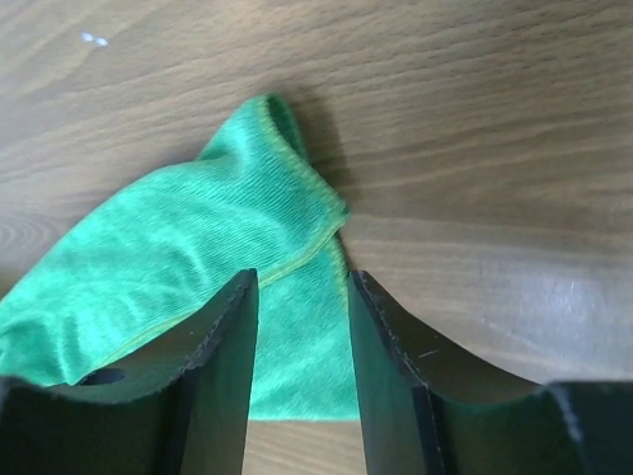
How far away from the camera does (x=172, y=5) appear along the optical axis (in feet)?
0.630

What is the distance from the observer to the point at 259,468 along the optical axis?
0.278 m

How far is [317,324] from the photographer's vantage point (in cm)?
20.4

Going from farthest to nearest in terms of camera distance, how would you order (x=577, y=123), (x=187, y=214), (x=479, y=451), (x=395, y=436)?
1. (x=187, y=214)
2. (x=577, y=123)
3. (x=395, y=436)
4. (x=479, y=451)

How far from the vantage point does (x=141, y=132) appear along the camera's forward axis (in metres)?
0.229

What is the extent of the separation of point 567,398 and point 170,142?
0.211 meters

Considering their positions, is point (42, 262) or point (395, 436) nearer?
point (395, 436)

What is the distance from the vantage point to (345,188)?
180 millimetres

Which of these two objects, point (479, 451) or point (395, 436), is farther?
point (395, 436)

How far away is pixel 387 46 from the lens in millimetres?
153

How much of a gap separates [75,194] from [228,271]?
0.127 meters

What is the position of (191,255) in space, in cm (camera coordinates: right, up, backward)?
(-5.6, -0.7, -22.4)

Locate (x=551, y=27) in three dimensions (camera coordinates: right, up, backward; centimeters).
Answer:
(6.0, 5.4, -12.8)

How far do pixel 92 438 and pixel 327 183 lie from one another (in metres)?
0.144

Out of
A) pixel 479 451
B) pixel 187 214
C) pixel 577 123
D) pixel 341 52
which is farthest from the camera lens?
pixel 187 214

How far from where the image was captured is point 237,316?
0.366 ft

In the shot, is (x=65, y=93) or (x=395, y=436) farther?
(x=65, y=93)

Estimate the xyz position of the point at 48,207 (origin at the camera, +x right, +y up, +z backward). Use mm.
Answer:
(-166, 19, -305)

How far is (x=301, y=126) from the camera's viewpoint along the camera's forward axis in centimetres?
18.0

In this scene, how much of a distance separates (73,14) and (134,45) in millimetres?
43

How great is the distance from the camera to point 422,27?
0.476 feet

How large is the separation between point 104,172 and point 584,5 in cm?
22.2

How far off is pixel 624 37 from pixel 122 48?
0.617 ft
